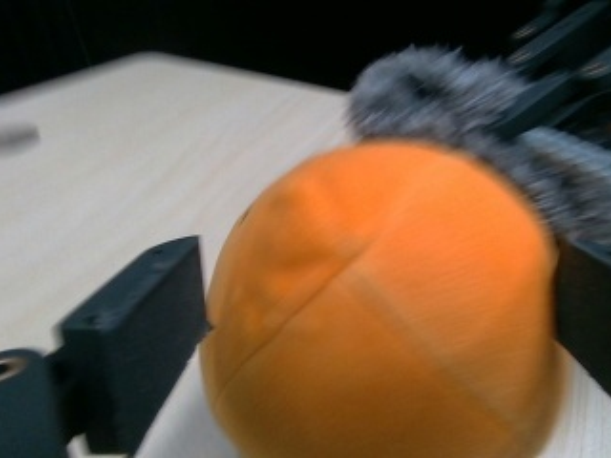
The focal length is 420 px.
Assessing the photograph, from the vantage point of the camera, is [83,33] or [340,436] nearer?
[340,436]

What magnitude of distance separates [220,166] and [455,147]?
24.8 centimetres

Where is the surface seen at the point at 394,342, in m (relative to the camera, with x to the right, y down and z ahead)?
(0.017, 0.021, 0.077)

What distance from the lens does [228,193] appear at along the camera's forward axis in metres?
0.316

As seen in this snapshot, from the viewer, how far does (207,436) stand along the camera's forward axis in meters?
0.175

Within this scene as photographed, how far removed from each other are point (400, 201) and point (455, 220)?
0.49 inches

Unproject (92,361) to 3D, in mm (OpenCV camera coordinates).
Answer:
(-31, 19, 63)

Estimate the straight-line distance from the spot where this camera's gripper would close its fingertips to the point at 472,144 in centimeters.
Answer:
5.2

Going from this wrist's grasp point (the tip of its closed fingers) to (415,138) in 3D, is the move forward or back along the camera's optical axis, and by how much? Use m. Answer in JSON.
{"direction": "forward", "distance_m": 0.019}

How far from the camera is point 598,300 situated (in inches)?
2.97

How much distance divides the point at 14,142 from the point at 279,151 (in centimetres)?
23.2

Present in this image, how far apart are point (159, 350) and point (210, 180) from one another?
265mm

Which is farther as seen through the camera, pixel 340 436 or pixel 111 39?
pixel 111 39

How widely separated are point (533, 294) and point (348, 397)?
0.045 meters

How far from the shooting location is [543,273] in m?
0.088

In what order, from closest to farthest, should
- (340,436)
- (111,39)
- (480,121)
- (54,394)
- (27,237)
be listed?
(54,394)
(340,436)
(480,121)
(27,237)
(111,39)

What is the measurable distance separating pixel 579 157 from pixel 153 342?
128 mm

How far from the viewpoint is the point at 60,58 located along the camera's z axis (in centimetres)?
151.9

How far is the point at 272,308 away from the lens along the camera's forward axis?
0.085 metres

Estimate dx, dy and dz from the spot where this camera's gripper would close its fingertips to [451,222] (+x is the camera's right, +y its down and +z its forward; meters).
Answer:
(0.011, -0.009, -0.028)

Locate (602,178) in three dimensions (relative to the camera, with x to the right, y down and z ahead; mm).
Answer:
(91, -16, 119)

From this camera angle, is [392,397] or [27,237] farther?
[27,237]

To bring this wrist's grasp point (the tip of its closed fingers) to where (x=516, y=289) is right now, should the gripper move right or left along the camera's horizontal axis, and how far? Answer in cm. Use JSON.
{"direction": "right", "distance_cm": 2.5}

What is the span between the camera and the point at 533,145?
0.127 meters

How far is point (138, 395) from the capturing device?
70mm

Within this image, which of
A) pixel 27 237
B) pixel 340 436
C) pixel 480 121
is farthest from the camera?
pixel 27 237

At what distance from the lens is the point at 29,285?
0.246m
